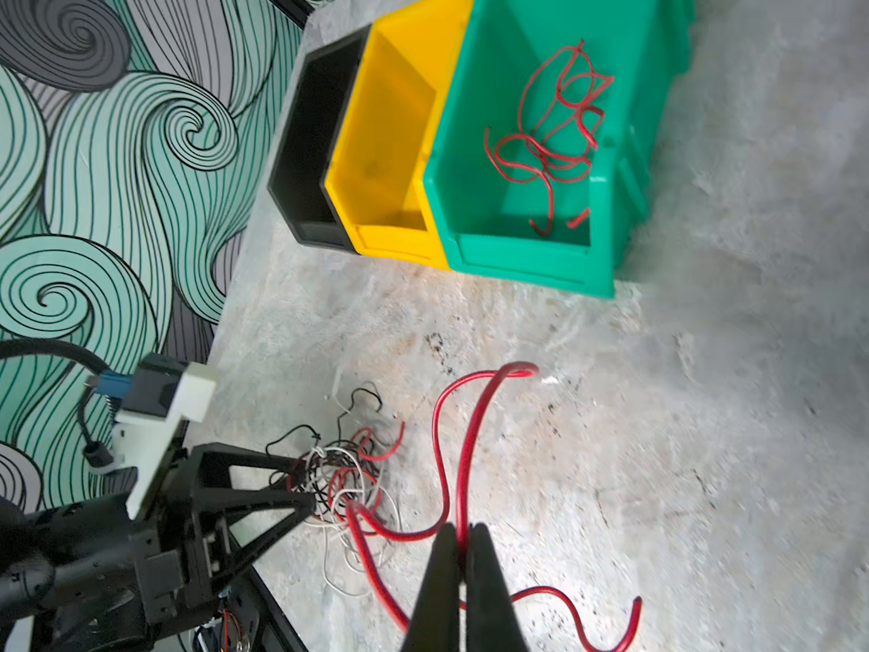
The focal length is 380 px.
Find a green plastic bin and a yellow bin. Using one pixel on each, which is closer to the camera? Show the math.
Green plastic bin: pixel (633, 33), depth ≈ 17.2 cm
Yellow bin: pixel (374, 182), depth ≈ 33.8 cm
Comparison: 17.2 < 33.8
Closer to the camera: green plastic bin
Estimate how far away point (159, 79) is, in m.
0.551
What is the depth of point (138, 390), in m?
0.229
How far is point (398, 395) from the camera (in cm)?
33.1
